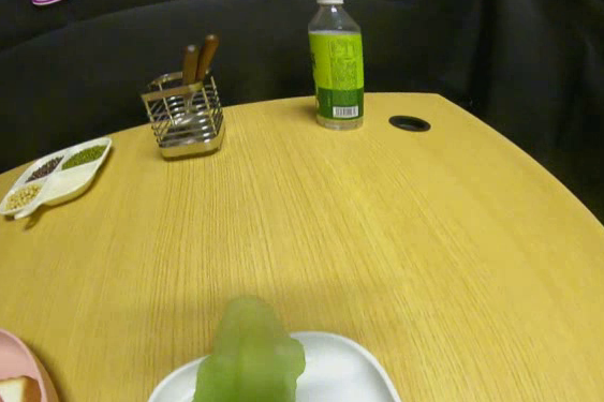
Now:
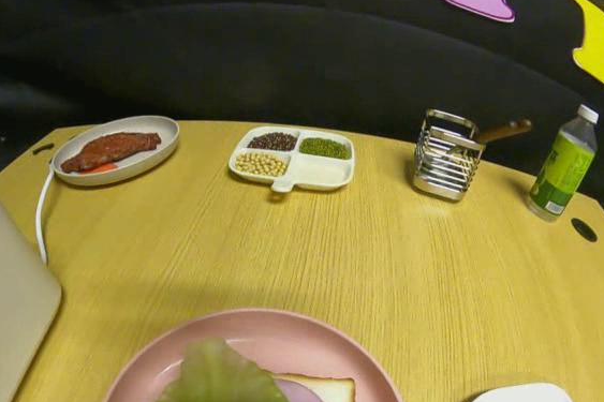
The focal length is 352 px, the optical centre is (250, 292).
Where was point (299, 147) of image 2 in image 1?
[62, 165]
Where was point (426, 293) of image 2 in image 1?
[141, 264]
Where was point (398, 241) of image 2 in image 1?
[125, 221]
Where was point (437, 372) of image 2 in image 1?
[137, 351]
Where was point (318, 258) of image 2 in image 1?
[44, 267]
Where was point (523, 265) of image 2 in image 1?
[291, 189]
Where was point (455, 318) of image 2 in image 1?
[171, 282]
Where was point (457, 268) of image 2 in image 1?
[187, 224]
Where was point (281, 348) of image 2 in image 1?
out of view
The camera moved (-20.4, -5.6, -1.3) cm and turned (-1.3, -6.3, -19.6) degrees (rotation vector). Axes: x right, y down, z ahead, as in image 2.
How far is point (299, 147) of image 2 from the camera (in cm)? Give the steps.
Same point in image 1: (62, 165)
Lens distortion: too large to triangulate
Depth by eye ≈ 44.8 cm
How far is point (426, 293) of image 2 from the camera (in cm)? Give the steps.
Same point in image 1: (141, 264)
Lens distortion: too large to triangulate
Depth by eye ≈ 29.3 cm
